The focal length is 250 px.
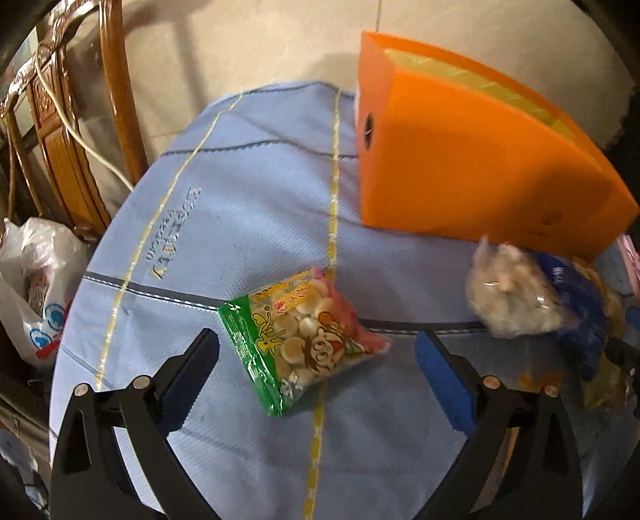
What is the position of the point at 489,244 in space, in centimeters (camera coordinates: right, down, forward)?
(14.5, -1.7, 17.1)

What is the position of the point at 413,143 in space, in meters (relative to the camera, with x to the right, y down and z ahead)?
(0.047, -0.060, 0.105)

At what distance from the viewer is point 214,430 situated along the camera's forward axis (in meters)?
0.11

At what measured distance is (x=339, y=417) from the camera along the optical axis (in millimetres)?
115

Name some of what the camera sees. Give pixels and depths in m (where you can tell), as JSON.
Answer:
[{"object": "white plastic bag", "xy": [36, 296]}, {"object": "green biscuit packet", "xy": [296, 336], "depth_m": 0.121}, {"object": "orange box", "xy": [460, 160], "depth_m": 0.108}, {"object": "light blue cloth", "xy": [240, 200], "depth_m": 0.187}, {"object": "carved wooden chair", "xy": [80, 132]}]

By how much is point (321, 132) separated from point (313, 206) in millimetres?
112

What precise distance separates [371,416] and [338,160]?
8.12 inches

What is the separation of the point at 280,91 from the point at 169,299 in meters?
0.32

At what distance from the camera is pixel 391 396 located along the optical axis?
120 mm

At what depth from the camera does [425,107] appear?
86mm

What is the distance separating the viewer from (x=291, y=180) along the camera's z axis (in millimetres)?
197

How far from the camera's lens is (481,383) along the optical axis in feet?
0.20

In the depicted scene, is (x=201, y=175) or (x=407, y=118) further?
(x=201, y=175)

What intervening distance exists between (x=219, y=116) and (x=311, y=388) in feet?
1.06

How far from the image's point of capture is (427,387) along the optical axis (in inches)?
4.79

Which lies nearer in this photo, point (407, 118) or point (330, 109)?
point (407, 118)

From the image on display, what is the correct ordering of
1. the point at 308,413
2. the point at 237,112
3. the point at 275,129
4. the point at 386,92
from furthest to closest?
1. the point at 237,112
2. the point at 275,129
3. the point at 308,413
4. the point at 386,92

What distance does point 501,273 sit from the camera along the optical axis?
12.1 centimetres
